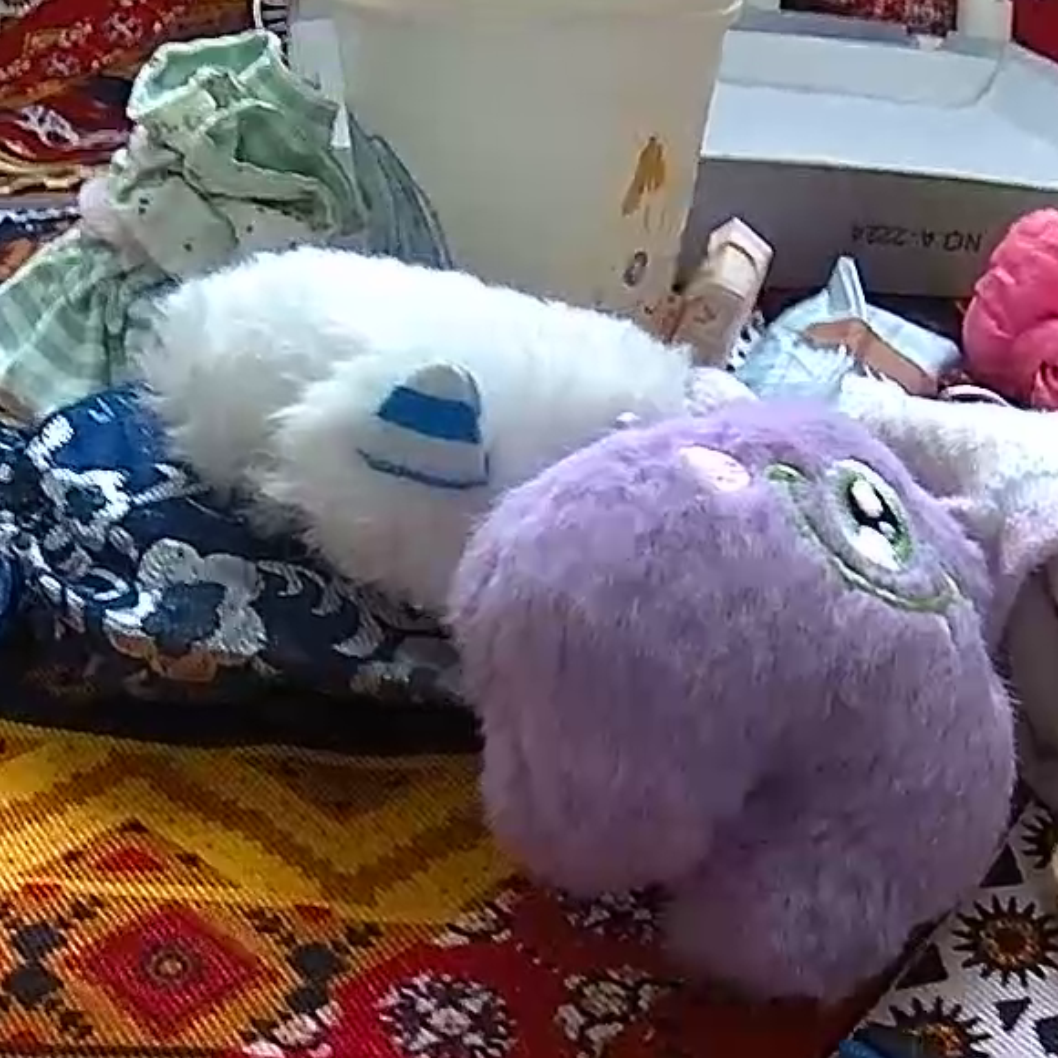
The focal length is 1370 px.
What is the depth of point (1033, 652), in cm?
17.6
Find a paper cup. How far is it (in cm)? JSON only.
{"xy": [528, 64], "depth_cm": 20.2}
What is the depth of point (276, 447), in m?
0.168
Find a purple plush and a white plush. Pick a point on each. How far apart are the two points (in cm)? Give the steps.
Purple plush: at (730, 681), depth ≈ 14.3 cm
White plush: at (274, 360), depth ≈ 16.8 cm
Gap across the image ≈ 6.6 cm
Depth gap = 16.8 - 14.3 = 2.5 cm
Distance = √(gap across the image² + depth gap²) = √(6.6² + 2.5²) = 7.1 cm
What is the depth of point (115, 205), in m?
0.225
